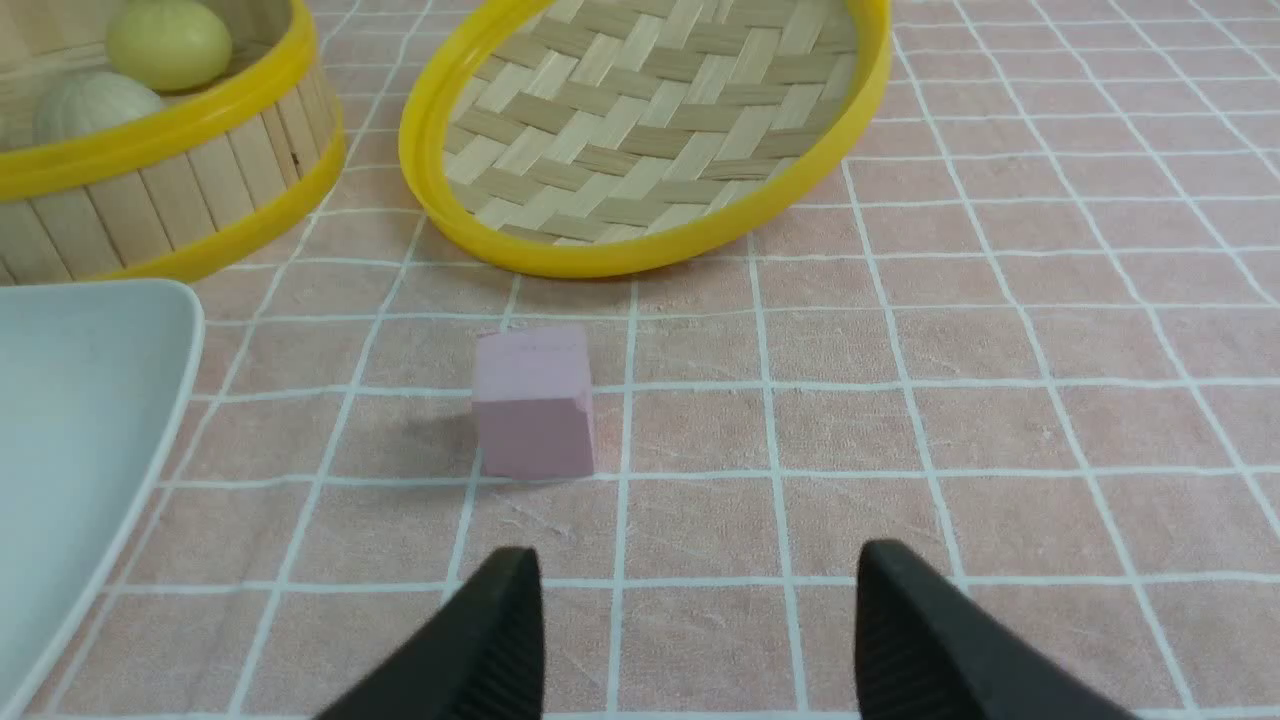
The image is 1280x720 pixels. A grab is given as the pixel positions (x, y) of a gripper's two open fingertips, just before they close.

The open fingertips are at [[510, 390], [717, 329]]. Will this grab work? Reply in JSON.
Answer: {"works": false, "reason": "finger_hits_object"}

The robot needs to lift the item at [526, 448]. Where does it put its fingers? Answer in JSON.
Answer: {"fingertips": [[454, 432], [629, 417]]}

